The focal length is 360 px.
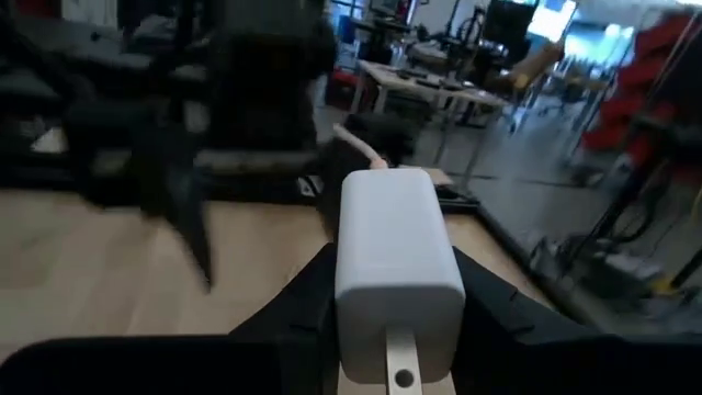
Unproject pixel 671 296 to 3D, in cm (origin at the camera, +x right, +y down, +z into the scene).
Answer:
(195.8, 60.5, 217.4)

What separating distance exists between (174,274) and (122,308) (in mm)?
60

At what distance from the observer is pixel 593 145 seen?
3793mm

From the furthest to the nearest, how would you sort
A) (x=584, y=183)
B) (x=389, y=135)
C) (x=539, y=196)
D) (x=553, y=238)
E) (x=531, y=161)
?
1. (x=531, y=161)
2. (x=584, y=183)
3. (x=539, y=196)
4. (x=553, y=238)
5. (x=389, y=135)

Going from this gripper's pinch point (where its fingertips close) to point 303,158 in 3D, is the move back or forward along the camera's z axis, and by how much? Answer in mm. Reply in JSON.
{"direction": "forward", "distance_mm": 111}

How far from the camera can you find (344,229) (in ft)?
0.298

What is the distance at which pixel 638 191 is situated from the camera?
237.2cm

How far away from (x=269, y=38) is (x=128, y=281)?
30.9 cm

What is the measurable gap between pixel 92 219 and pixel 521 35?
408.7cm

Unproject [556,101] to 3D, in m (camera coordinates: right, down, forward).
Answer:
(2.443, -1.177, 4.270)

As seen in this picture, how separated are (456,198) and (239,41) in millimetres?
558

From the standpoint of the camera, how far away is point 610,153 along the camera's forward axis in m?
3.619

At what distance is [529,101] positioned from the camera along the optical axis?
4.478 meters

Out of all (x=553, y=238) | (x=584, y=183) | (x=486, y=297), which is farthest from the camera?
(x=584, y=183)

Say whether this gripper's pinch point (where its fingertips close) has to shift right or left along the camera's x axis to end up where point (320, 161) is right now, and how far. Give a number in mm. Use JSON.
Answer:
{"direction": "left", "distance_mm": 32}

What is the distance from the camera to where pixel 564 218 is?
3002mm

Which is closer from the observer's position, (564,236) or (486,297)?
(486,297)

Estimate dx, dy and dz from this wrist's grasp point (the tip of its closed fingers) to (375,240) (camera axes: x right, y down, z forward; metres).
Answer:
(-0.006, -0.008, -0.024)

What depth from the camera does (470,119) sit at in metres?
4.083

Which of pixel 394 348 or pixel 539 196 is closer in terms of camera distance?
pixel 394 348

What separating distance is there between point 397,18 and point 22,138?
4870 mm

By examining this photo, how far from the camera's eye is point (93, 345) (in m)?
0.035

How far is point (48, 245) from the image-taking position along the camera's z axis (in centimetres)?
37.7

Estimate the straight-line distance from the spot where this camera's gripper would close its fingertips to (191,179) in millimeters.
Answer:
113

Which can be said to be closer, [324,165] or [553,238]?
[324,165]

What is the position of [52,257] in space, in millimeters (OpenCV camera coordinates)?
(-315, 61, 366)

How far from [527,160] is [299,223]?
4170mm
